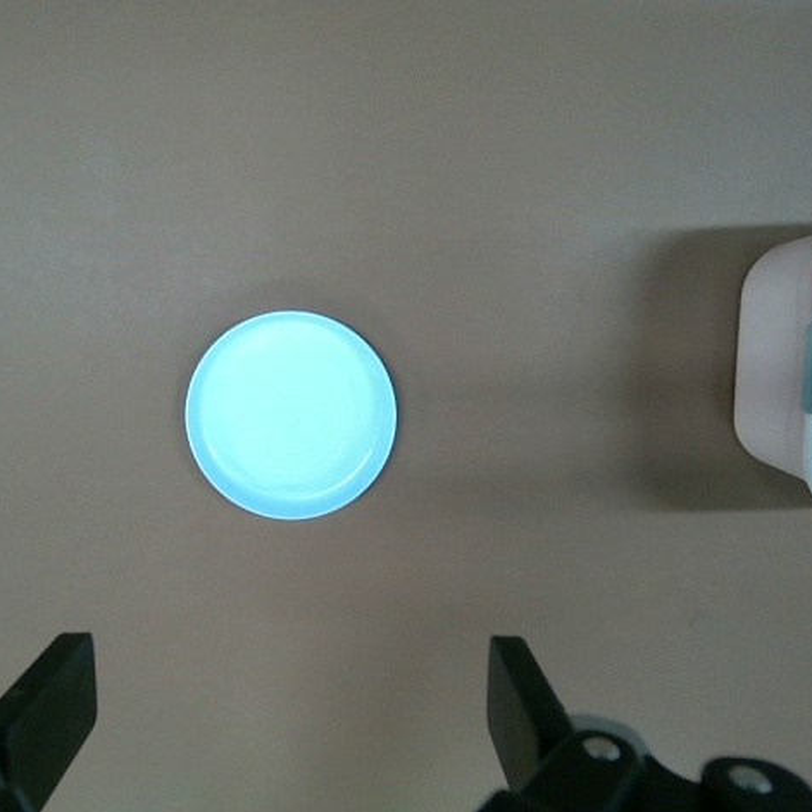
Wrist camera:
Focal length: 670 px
Hey, is the hand aimed at the empty light blue plate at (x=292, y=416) to within about 2 cm? Write 1 for yes and 0 for no. 0
How far forward must the end effector still travel before its fingertips come level with the empty light blue plate? No need to be exact. 45 cm.
